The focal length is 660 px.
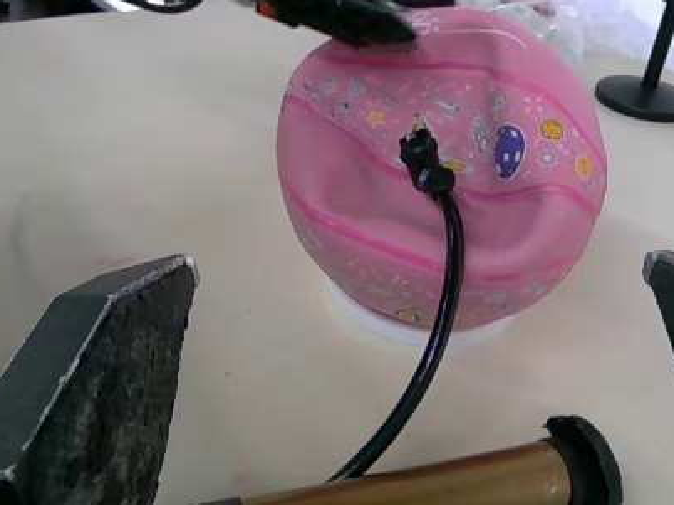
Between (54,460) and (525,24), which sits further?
(525,24)

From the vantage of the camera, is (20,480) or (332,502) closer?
(20,480)

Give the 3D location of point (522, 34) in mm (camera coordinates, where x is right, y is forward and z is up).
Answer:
(92, 320, 108)

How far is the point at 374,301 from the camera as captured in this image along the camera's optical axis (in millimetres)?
336

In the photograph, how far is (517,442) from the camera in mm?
305

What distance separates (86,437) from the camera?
0.220 ft

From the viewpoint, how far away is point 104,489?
0.233ft

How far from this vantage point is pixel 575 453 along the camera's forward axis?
10.67 inches

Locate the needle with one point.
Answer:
[416, 150]

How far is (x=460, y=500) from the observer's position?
256mm

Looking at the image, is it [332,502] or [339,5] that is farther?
[339,5]

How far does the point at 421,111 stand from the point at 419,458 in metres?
0.180

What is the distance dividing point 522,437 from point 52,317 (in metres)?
0.274

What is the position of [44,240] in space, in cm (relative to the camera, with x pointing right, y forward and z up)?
(-18.2, 41.5, 0.8)

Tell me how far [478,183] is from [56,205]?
287mm

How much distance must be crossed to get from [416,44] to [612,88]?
0.391 meters

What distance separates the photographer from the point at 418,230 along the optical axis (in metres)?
0.307

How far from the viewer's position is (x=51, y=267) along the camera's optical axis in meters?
0.395
